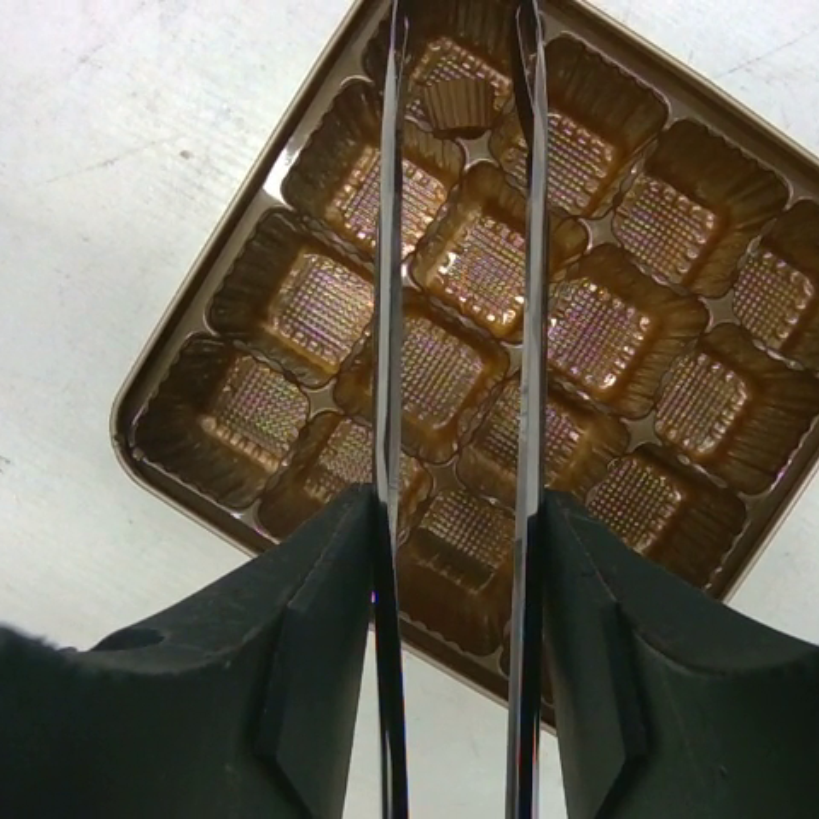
To drag the brown gridded tin located at x=775, y=290 away from the centre of the photo, which way should it be pulled, right or left?

right

Does a rightward nudge carry the brown gridded tin located at x=775, y=290 toward the centre or away from the centre of the image?

away from the centre

